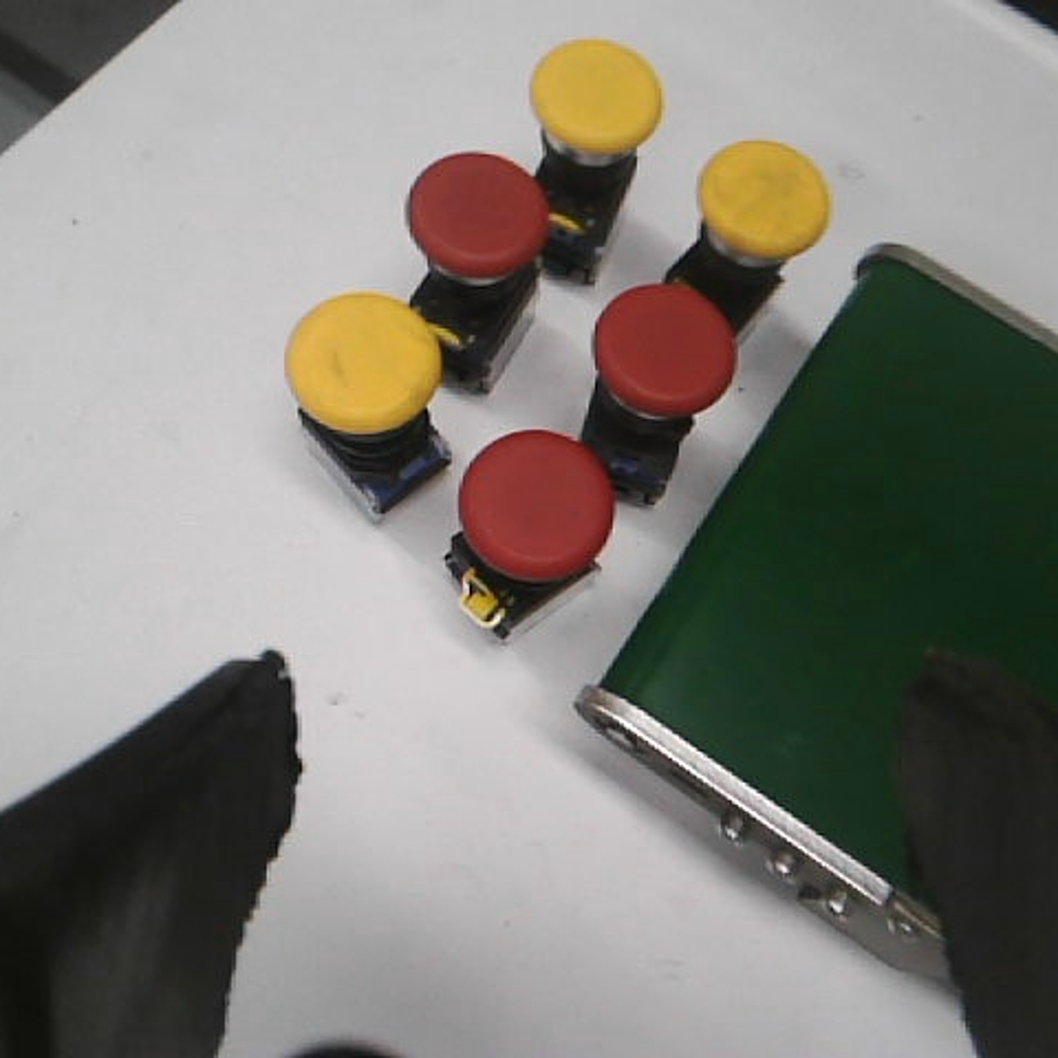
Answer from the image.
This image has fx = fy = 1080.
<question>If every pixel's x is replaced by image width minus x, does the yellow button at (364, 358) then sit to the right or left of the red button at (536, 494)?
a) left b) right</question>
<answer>b</answer>
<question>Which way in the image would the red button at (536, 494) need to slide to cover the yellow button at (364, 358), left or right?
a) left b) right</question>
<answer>a</answer>
